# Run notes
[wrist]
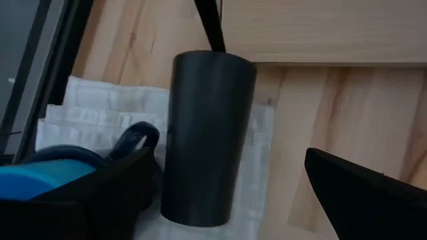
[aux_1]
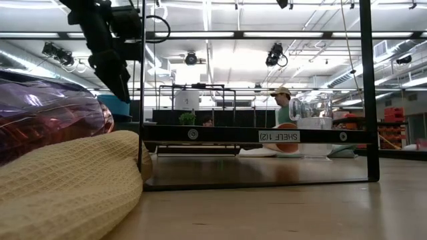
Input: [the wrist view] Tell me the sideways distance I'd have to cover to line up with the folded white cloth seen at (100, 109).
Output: 14.3 cm left.
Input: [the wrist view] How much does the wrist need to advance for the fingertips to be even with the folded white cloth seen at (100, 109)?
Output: 14.2 cm.
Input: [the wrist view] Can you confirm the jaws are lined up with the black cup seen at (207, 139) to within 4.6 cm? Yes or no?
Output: Yes.
